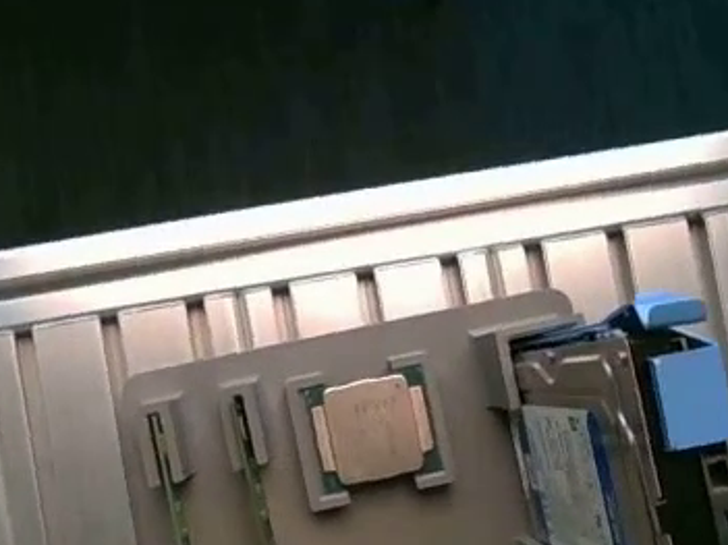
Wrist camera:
the spot at pixel column 525, row 320 depth:
0.377 metres
the hard drive at column 617, row 494 camera range:
0.250 metres
measured distance the square processor at column 368, row 429 to the hard drive at column 617, row 494:
0.127 metres
depth at the square processor at column 368, row 429:
0.351 metres
depth of the spot at pixel column 631, row 415:
0.231 metres
lens-to-spot at pixel column 432, row 206 distance:
0.391 metres
sensor-to-spot at pixel column 104, row 529 distance:
0.360 metres
more distant: the spot at pixel column 171, row 284 or the spot at pixel column 411, row 40:
the spot at pixel column 411, row 40
